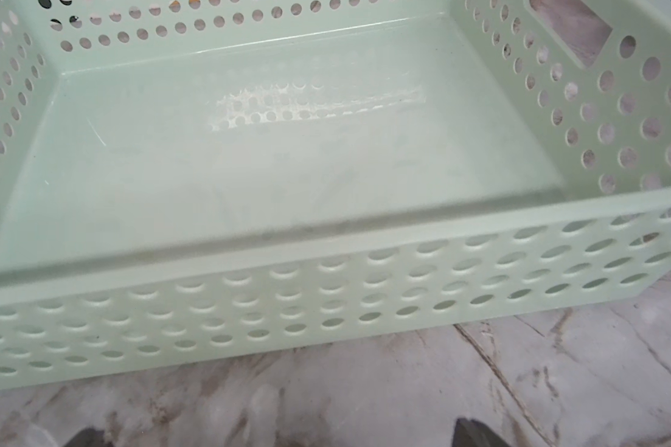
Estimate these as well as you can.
how far the mint perforated basket at column 284, row 138 from gripper fingers
Roughly is fine.
About 179 millimetres

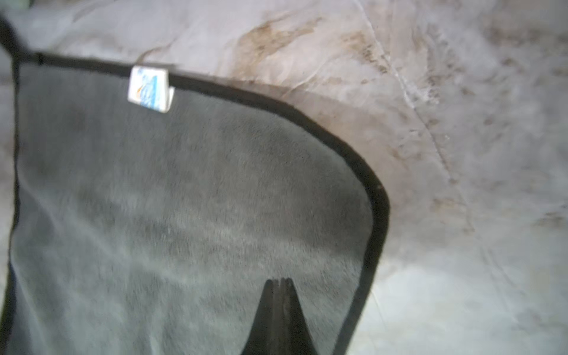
how far the white label at column 151, row 91 from gripper fingers
Roughly is fine.
About 149 millimetres

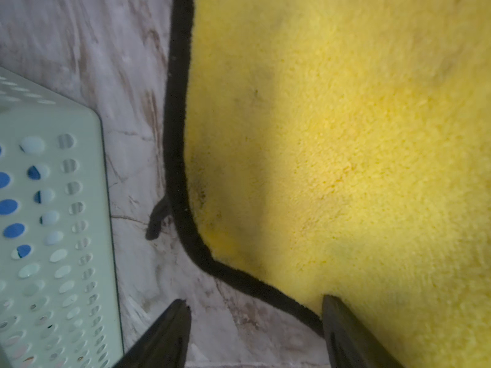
how far the yellow dishcloth at column 369, row 124 from gripper fingers
Roughly is fine.
About 84 millimetres

